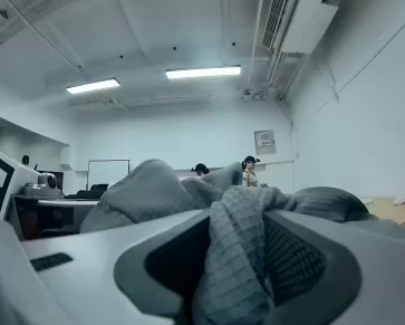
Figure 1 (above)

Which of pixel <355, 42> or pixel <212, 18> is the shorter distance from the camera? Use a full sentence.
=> Of pixel <355, 42> and pixel <212, 18>, the shallower in depth is pixel <355, 42>.
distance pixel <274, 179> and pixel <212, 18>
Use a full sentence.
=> The actual distance between pixel <274, 179> and pixel <212, 18> is close to 3.40 m.
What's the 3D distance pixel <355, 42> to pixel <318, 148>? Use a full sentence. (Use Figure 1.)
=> Pixel <355, 42> and pixel <318, 148> are 1.80 m apart.
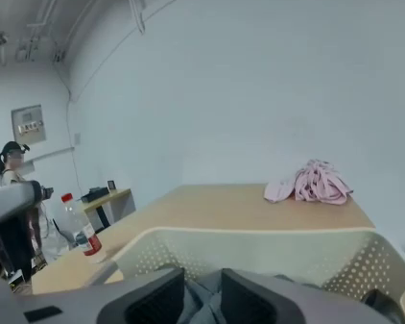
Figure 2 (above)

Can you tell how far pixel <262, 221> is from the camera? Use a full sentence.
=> The image puts pixel <262, 221> at a depth of 0.44 m.
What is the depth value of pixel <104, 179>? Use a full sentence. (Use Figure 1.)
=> The estimated depth of pixel <104, 179> from the camera is 4.03 m.
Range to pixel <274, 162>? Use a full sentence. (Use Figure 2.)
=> From where the picture was taken, pixel <274, 162> is about 0.80 m away.
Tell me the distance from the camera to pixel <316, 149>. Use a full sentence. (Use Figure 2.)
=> In camera coordinates, pixel <316, 149> has a depth of 0.68 m.
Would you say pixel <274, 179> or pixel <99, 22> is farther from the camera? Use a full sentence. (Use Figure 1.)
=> Of pixel <274, 179> and pixel <99, 22>, the one sitting further away is pixel <274, 179>.
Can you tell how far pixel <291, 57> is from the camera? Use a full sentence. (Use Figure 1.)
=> From the look of it, pixel <291, 57> is 2.40 m from the camera.
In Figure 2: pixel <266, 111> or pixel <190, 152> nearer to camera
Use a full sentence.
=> Weighing pixel <266, 111> against pixel <190, 152> for camera distance, the nearer is pixel <266, 111>.
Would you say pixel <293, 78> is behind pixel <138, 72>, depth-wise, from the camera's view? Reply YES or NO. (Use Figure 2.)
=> NO
